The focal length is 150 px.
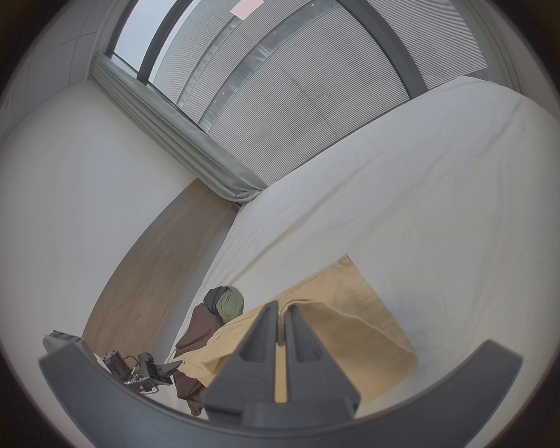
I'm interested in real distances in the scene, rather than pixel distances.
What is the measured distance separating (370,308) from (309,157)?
1062 millimetres

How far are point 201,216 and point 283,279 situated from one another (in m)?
0.923

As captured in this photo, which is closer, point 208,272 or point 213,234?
point 208,272

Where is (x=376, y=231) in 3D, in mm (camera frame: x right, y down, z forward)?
(212, 14, 295)

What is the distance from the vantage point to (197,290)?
857 mm

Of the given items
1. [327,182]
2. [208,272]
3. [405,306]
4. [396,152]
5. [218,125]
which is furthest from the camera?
[218,125]

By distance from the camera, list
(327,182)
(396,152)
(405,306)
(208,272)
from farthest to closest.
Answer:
1. (208,272)
2. (327,182)
3. (396,152)
4. (405,306)

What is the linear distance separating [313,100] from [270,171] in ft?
2.041

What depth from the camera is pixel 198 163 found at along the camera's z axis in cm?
105.7

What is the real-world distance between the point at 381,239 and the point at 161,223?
1.147 meters

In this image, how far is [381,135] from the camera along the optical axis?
0.515 meters

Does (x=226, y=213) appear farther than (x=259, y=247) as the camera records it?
Yes

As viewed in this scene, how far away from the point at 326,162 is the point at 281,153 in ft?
1.542

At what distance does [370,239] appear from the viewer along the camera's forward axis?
295mm

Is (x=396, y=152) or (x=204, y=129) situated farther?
(x=204, y=129)

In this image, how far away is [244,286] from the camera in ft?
1.690

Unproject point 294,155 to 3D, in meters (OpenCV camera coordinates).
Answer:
(0.109, -0.517, 1.071)

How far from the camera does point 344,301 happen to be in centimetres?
24.8

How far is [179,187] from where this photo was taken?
1.057 m

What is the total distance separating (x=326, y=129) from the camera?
897mm

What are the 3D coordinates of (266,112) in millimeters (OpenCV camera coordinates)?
(-93, -772, 897)

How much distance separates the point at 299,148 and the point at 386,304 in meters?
1.080

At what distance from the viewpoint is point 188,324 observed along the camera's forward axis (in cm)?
60.6
